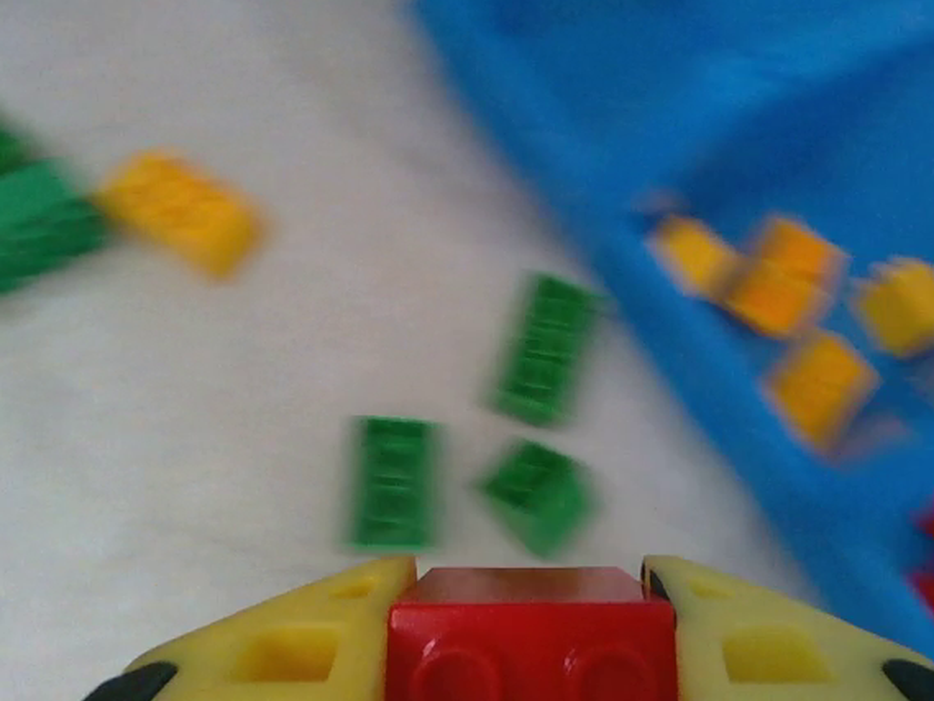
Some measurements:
Estimate the real-world distance between the green brick @ x=537, y=490 and the yellow lego @ x=166, y=201. Give it in cm. Number only.
18.5
What width must the gripper clear to close on the green brick @ x=537, y=490, in cm? Number only.
4.0
